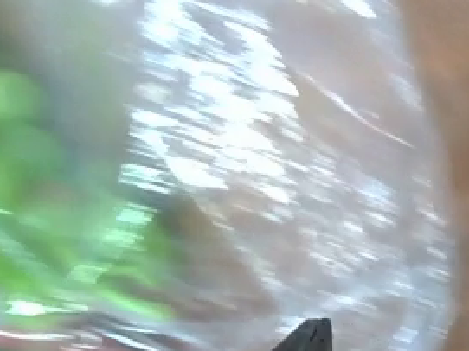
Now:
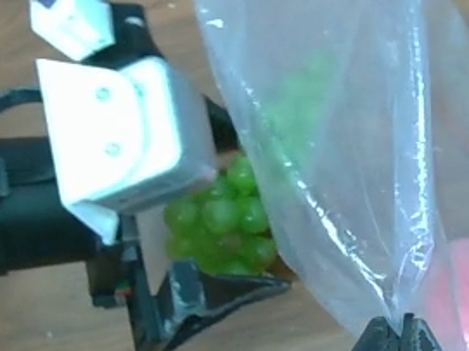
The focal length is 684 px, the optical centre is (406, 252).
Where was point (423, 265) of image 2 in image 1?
moved
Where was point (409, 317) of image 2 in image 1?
moved
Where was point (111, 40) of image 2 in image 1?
out of view
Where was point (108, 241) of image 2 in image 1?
out of view
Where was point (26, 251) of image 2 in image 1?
out of view
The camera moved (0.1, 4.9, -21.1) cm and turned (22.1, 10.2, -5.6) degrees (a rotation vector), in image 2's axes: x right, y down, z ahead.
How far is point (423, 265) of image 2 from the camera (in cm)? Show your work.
Same point in image 1: it moved, so can't triangulate
Depth by eye ≈ 15.3 cm
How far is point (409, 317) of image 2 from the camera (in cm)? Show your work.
Same point in image 1: it moved, so can't triangulate
Depth by eye ≈ 14.3 cm
